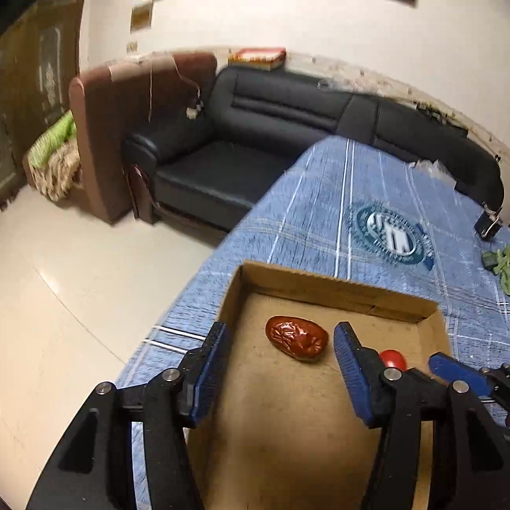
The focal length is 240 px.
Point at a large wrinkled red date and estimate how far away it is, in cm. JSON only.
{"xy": [301, 339], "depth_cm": 16.6}
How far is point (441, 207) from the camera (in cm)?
43.1
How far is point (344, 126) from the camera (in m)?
1.049
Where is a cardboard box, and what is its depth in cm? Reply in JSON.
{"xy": [284, 439], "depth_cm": 13.7}
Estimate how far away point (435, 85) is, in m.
0.875
